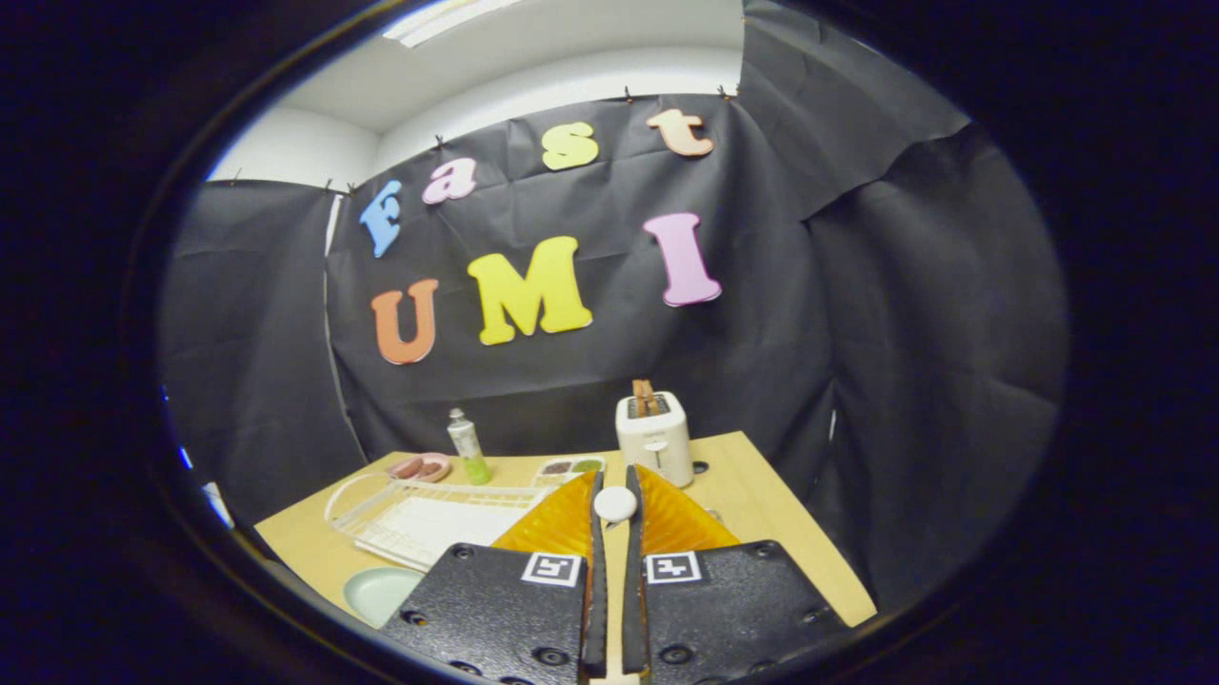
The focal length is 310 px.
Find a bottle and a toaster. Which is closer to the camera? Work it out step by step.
Bottle: pixel (463, 434), depth: about 59.9 cm
Toaster: pixel (653, 436), depth: about 50.2 cm
Comparison: 50.2 < 59.9
Closer: toaster
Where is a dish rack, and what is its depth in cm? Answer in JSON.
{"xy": [421, 517], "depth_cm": 41.7}
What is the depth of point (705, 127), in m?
0.78
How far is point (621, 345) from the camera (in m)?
0.85
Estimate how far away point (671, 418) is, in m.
0.51
